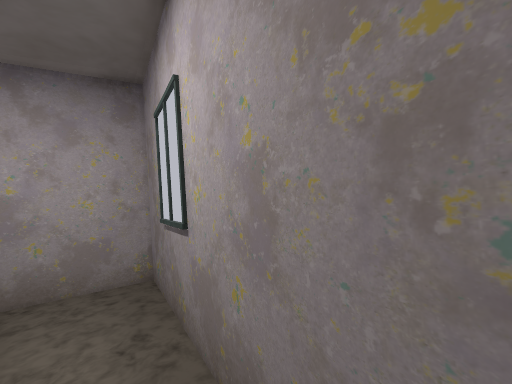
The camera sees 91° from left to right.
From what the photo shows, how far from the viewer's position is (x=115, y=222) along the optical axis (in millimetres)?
3131

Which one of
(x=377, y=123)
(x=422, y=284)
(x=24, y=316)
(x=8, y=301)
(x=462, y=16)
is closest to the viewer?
(x=462, y=16)

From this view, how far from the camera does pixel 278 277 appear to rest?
82.7 centimetres

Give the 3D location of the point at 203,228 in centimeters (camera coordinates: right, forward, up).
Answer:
(-30.4, 146.4, -21.2)

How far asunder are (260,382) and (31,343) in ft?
6.633

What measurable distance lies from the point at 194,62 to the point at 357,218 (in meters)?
1.347

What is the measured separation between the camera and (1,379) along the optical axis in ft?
5.016

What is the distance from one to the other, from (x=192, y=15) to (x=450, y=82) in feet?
4.961

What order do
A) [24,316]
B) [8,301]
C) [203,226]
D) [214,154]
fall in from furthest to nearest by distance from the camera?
[8,301] → [24,316] → [203,226] → [214,154]

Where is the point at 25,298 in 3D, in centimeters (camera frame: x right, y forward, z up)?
(-244.4, 267.7, -112.9)

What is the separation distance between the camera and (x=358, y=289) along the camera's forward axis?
56.0cm

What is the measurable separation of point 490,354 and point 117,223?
11.358ft

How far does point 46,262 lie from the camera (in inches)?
109.40

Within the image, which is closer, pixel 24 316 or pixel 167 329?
pixel 167 329

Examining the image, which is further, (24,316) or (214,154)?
(24,316)

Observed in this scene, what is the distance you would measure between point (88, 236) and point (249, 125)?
115.35 inches

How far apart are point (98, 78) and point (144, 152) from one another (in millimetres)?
1021

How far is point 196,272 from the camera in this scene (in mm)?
1627

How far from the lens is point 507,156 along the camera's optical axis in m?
0.342

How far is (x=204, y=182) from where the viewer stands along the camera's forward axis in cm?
141.1

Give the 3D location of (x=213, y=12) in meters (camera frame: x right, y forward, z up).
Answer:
(-0.200, 1.188, 0.845)

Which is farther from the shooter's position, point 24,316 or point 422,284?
point 24,316

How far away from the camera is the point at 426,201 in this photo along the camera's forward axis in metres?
0.432
